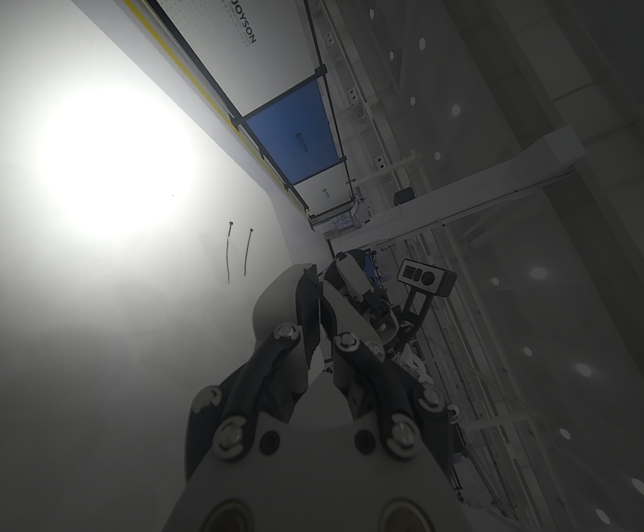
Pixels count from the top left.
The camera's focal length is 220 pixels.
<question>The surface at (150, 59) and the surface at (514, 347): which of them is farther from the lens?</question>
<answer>The surface at (514, 347).</answer>
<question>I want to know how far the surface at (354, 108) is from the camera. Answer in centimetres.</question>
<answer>444.5 centimeters.</answer>
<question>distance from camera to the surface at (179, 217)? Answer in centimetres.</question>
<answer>31.3 centimeters.</answer>
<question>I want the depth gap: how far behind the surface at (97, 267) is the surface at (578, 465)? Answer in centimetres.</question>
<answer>310.2 centimeters.</answer>
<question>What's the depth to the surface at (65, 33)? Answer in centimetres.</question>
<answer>23.1 centimeters.</answer>
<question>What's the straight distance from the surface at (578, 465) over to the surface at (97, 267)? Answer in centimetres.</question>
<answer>587.6 centimeters.</answer>
